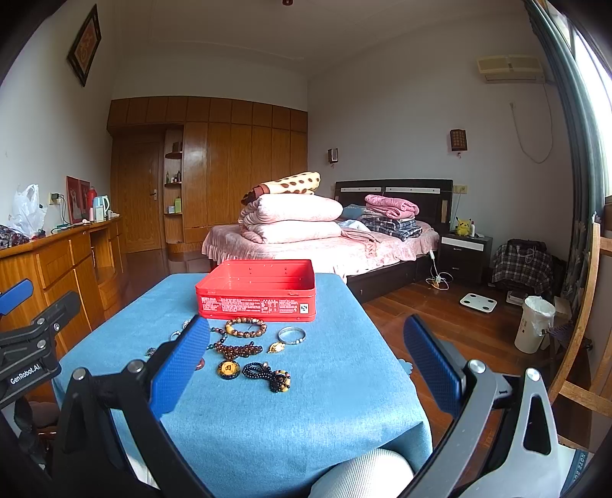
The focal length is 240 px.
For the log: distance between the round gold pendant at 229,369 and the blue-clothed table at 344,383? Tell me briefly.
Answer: Estimated: 16.3 cm.
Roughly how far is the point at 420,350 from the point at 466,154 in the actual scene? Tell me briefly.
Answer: About 274.1 cm apart.
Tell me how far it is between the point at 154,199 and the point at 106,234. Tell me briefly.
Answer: Close to 215.1 cm.
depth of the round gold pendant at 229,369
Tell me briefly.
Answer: About 29.5 cm.
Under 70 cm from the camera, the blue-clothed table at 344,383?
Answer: Yep.
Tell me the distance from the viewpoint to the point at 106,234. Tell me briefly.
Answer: 151.4 cm or so.
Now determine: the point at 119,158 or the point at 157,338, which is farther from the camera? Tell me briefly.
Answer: The point at 119,158.
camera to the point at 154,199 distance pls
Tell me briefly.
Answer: Around 334.6 cm.
